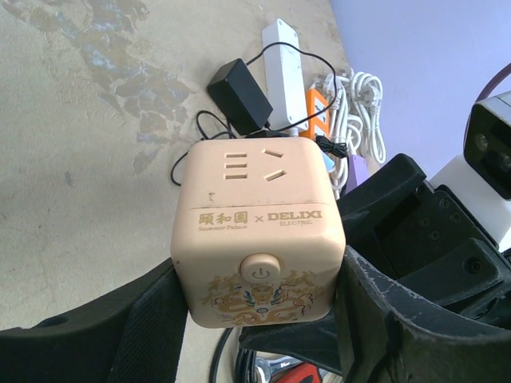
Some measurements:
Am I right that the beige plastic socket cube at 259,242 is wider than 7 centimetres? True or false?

false

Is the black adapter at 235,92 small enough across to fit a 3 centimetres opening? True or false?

false

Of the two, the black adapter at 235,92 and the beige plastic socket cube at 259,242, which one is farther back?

Of the black adapter at 235,92 and the beige plastic socket cube at 259,242, the more remote from the camera is the black adapter.

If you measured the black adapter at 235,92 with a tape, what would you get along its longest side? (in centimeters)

The length of the black adapter at 235,92 is about 7.8 centimetres.

